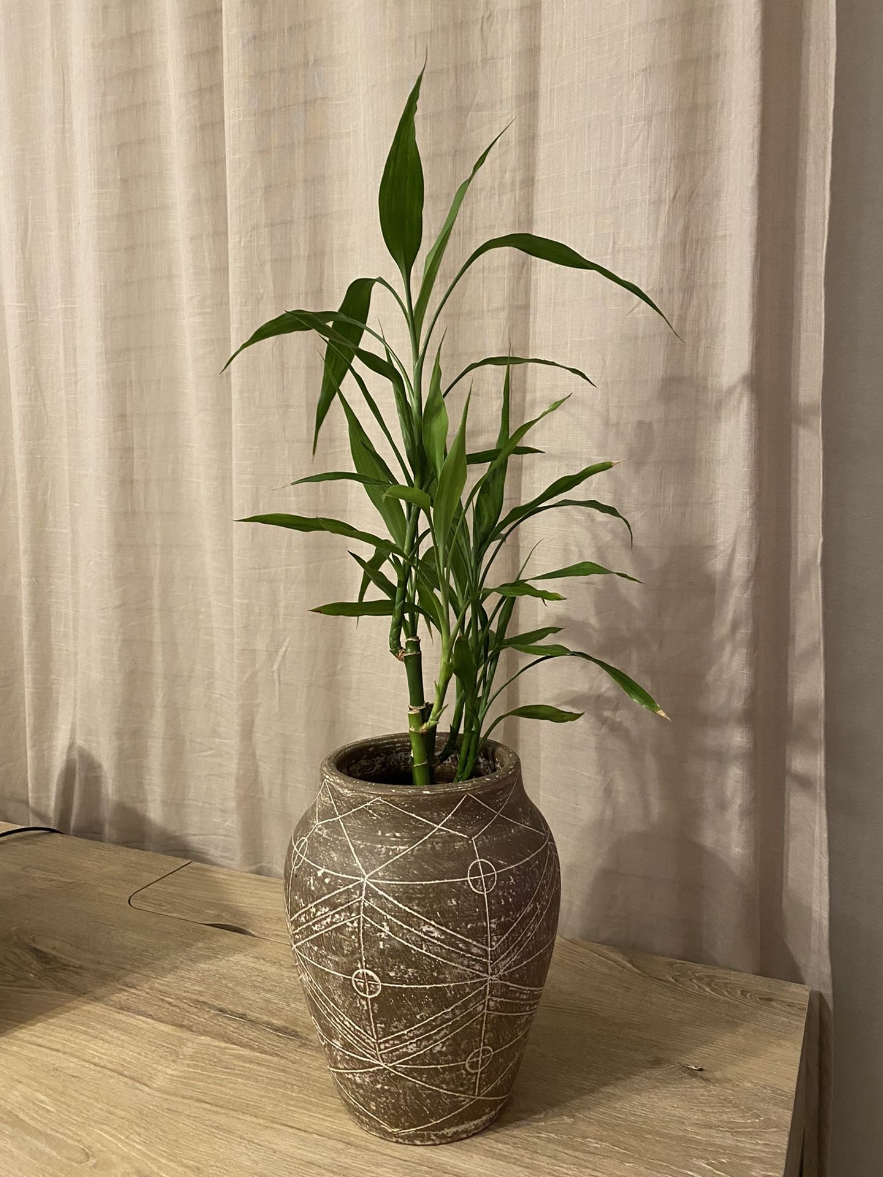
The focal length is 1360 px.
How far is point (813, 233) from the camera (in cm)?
103.7
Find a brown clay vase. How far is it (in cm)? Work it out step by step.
Location: (423, 936)
Opposite edges: (405, 738), (430, 1141)
Size in the image = √((430 - 405)² + (1141 - 738)²) = 404 px
Real size ≈ 25.6 cm
Distance = focal length × real size / size in the image = 1360 × 25.6 / 404 = 86.2 cm
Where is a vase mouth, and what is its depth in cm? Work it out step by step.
Location: (395, 763)
Opposite edges: (322, 767), (519, 772)
Size in the image = √((519 - 322)² + (772 - 767)²) = 197 px
Real size ≈ 13.9 cm
Distance = focal length × real size / size in the image = 1360 × 13.9 / 197 = 96.0 cm
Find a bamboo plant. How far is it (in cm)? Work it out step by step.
Location: (437, 483)
Opposite edges: (419, 76), (472, 771)
Size in the image = √((472 - 419)² + (771 - 76)²) = 697 px
Real size ≈ 46.5 cm
Distance = focal length × real size / size in the image = 1360 × 46.5 / 697 = 90.7 cm
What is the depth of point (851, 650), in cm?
108.5
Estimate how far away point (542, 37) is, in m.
1.080
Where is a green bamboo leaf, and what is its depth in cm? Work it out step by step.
Location: (556, 259)
Opposite edges: (481, 245), (676, 332)
Size in the image = √((676 - 481)² + (332 - 245)²) = 214 px
Real size ≈ 13.7 cm
Distance = focal length × real size / size in the image = 1360 × 13.7 / 214 = 87.1 cm
